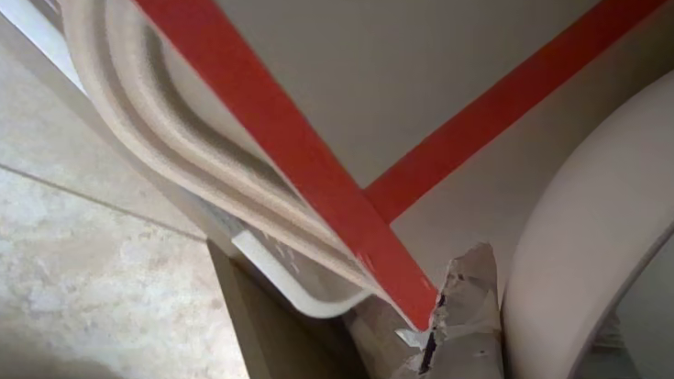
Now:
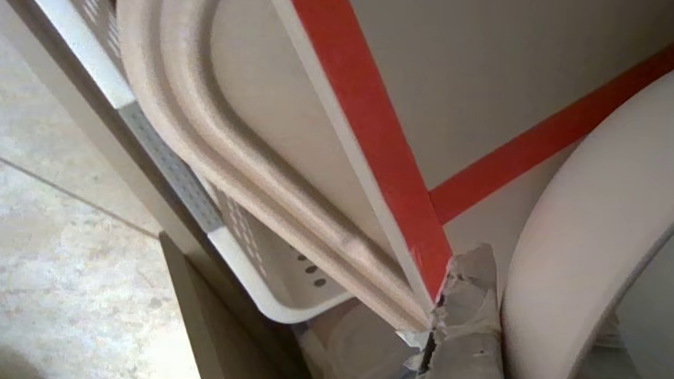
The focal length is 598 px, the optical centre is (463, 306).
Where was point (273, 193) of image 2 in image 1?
[260, 198]
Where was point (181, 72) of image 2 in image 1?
[140, 88]
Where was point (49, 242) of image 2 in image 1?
[111, 258]
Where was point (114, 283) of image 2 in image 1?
[174, 289]
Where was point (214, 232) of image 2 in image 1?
[237, 237]
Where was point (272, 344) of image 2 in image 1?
[328, 335]
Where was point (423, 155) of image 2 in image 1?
[346, 153]
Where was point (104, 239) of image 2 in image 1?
[160, 249]
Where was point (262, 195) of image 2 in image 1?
[250, 202]
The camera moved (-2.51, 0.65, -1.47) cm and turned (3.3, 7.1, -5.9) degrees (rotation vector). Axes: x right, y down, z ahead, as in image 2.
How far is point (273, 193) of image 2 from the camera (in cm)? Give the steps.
Same point in image 1: (260, 198)
Lens distortion: small
With the camera's turn undone = (260, 198) rotated by (-3.3, -7.1, 5.9) degrees = (187, 204)
Disparity in x = 187 - 273 = -86 px
Pixels from centre = 187 - 463 = -276 px
Depth = (focal length · move right - pixels from centre · move ahead) / disparity = (598 · (-2.51) - (-276) · (-1.47)) / (-86) = (-1500.98 - 405.72) / (-86) = -1906.7 / (-86) = 22.2 cm
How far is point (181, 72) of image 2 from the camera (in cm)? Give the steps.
Same point in image 1: (140, 88)
Lens distortion: small
With the camera's turn undone = (140, 88) rotated by (-3.3, -7.1, 5.9) degrees = (70, 74)
Disparity in x = 70 - 181 = -111 px
Pixels from centre = 70 - 463 = -393 px
Depth = (focal length · move right - pixels from centre · move ahead) / disparity = (598 · (-2.51) - (-393) · (-1.47)) / (-111) = (-1500.98 - 577.71) / (-111) = -2078.69 / (-111) = 18.7 cm
